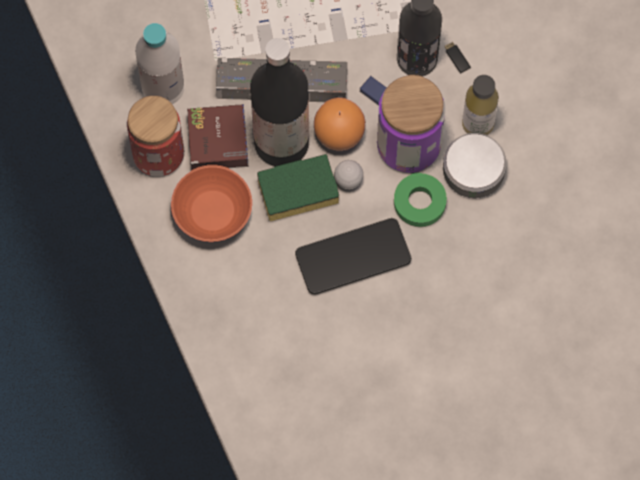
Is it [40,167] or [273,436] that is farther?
[40,167]

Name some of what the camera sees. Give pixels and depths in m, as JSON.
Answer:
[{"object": "ball", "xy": [348, 174], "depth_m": 3.055}, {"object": "bowl", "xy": [211, 203], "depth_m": 3.078}]

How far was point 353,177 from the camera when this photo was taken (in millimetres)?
3057

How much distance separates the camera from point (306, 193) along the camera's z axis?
10.020 feet

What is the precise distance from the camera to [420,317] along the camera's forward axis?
302.6 cm

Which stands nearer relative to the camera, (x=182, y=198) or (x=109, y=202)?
(x=182, y=198)

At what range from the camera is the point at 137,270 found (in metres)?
3.942

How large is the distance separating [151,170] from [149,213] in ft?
0.191

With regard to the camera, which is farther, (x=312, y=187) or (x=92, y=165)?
(x=92, y=165)

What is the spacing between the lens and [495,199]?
308.4 cm

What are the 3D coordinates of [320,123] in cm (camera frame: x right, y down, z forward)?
(0.1, -15.7, 306.3)

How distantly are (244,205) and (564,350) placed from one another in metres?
0.469

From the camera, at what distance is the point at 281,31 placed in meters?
3.170

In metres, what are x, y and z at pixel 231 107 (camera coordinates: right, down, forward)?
(-0.120, -0.180, 3.099)

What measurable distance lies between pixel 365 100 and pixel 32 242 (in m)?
1.018

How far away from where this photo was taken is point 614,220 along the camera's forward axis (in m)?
3.073

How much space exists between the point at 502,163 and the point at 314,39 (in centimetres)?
32.5

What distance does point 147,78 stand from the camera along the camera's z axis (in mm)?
3053
